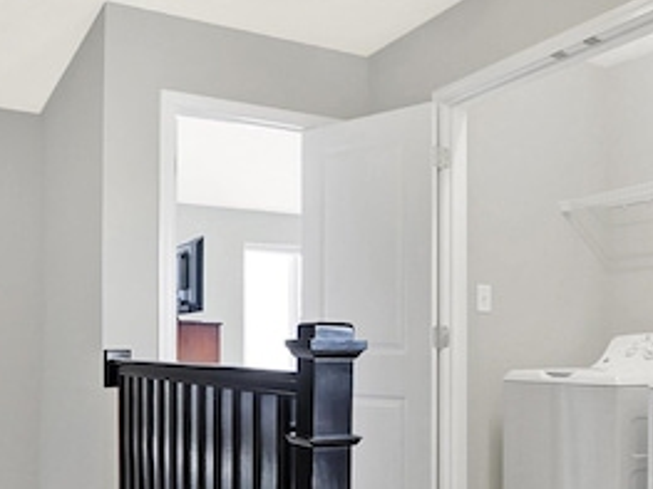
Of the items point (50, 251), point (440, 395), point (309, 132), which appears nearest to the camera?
point (440, 395)

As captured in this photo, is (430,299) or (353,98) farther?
(353,98)

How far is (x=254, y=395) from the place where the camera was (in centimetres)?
178

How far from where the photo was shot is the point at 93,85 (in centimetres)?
366

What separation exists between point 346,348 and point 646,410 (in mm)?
1752

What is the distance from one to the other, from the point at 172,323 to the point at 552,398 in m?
1.60

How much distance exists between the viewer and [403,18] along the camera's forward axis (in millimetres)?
3530

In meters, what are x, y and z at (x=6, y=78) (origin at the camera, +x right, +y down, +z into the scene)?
(-1.62, -0.83, 4.53)

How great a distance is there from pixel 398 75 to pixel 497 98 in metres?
0.46

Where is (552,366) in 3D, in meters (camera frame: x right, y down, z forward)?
(1.07, 0.57, 3.68)

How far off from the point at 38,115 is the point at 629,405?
388 centimetres

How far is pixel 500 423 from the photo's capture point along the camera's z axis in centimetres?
350

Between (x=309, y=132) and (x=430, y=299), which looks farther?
(x=309, y=132)

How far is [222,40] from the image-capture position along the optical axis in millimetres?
3679

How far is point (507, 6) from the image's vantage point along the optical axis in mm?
3062

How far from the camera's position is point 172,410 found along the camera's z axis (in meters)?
2.38

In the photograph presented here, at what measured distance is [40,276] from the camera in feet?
16.4

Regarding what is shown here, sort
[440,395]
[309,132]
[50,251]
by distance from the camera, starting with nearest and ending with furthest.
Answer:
1. [440,395]
2. [309,132]
3. [50,251]

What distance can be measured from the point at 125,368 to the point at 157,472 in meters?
0.47

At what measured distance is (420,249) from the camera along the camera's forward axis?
10.7ft

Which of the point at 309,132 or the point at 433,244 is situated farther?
the point at 309,132

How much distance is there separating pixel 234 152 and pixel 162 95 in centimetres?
282

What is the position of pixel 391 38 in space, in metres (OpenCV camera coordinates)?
(0.31, -0.91, 3.75)
